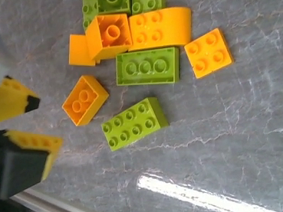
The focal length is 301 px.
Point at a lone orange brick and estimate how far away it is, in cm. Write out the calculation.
Position in the image: (85, 100)
Opposite edges: (70, 118), (98, 82)
Size in the image = sqrt((98 - 70)^2 + (118 - 82)^2) = 46 px
Physical size ≈ 5.3 cm
Depth = focal length * physical size / size in the image = 301 * 5.3 / 46 = 34.7 cm
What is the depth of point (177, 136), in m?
0.289
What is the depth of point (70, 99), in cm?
34.1
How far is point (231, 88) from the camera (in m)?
0.253
